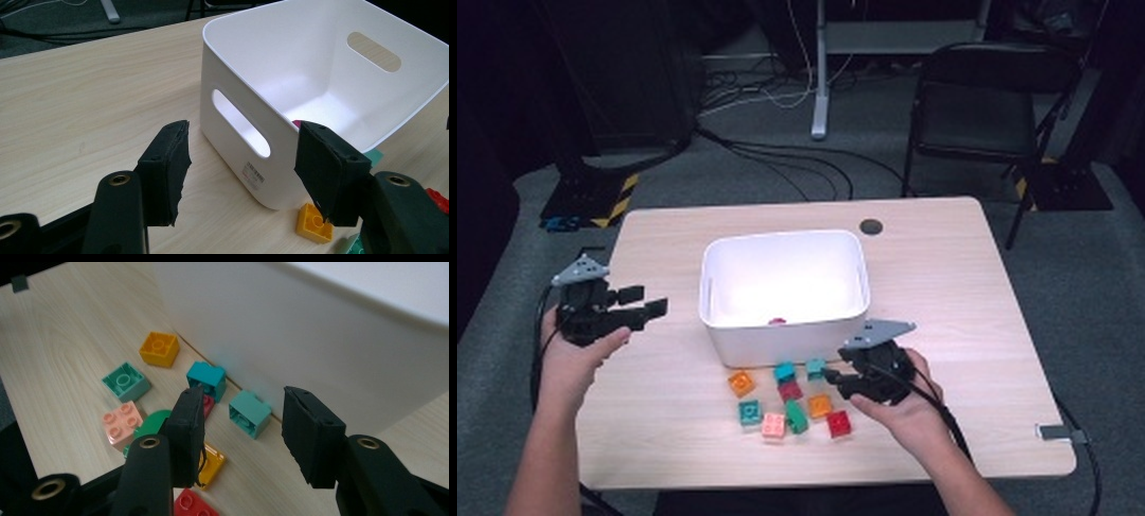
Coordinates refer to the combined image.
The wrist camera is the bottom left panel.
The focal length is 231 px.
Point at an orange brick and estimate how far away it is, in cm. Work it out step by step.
Location: (160, 349)
Opposite edges: (142, 344), (177, 353)
Size in the image = √((177 - 142)² + (353 - 344)²) = 36 px
Physical size ≈ 3.8 cm
Depth = focal length × physical size / size in the image = 231 × 3.8 / 36 = 24.4 cm
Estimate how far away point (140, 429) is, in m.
0.184
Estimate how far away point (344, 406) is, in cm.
11.2
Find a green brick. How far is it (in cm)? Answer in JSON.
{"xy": [126, 381], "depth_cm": 23.2}
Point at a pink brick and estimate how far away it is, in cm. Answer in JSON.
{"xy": [121, 421], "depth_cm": 20.2}
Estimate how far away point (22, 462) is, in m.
0.276
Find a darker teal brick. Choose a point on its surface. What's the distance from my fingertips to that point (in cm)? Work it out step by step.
Where the fingertips would meet: at (242, 402), depth ≈ 11.2 cm
Darker teal brick: at (206, 380), depth ≈ 20.8 cm
Forward = object depth - fingertip depth = 20.8 - 11.2 = 9.6 cm
Right of the fingertips ≈ -2.5 cm
Down from the fingertips ≈ -1.4 cm
Distance = √(forward² + right² + down²) = √(9.6² + (-2.5)² + (-1.4)²) = 10.0 cm
